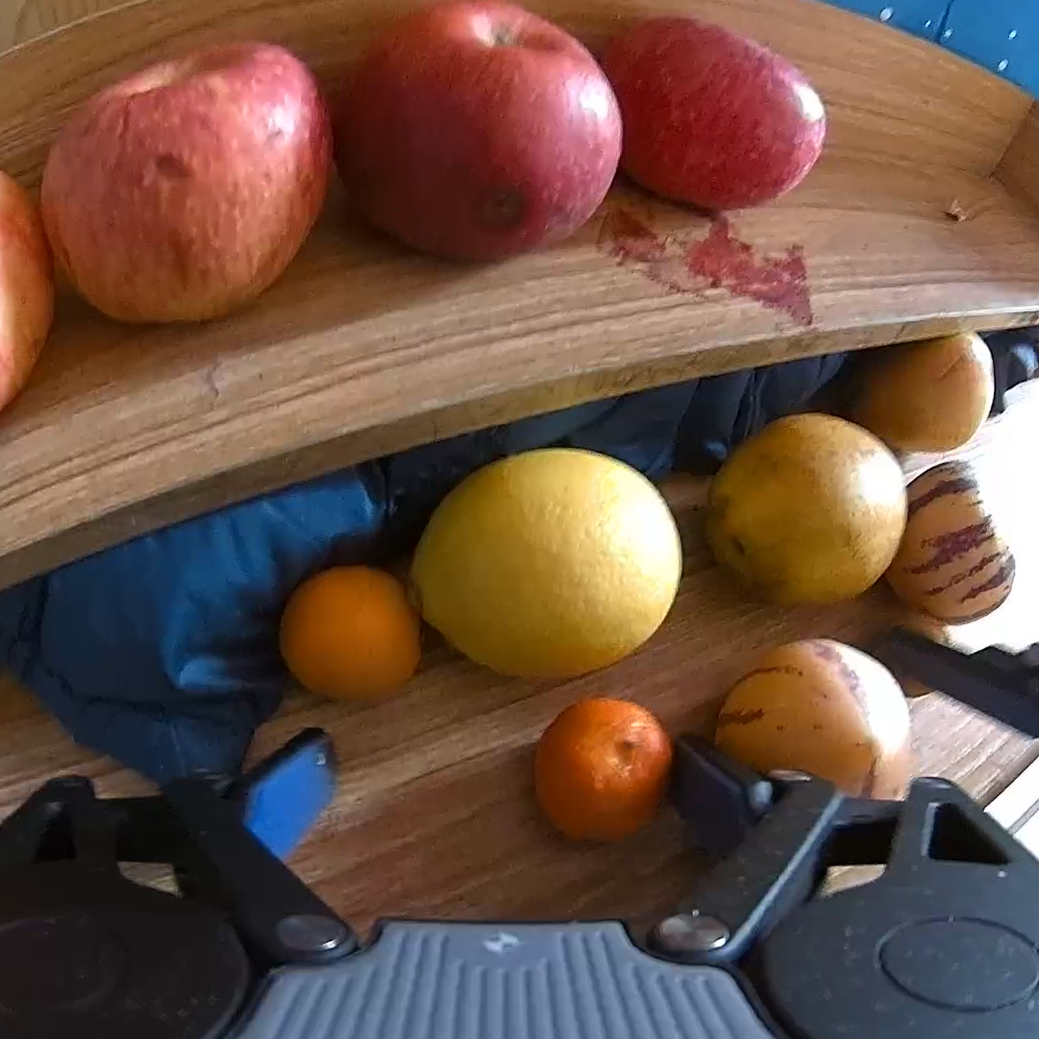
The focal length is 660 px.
- the tangerine at pixel <603, 767> width: 3 centimetres
- the big yellow citrus at pixel <550, 564> - width: 6 centimetres
- spatial distance the tangerine at pixel <603, 767> to the dark blue cloth at pixel <162, 644>: 10 centimetres
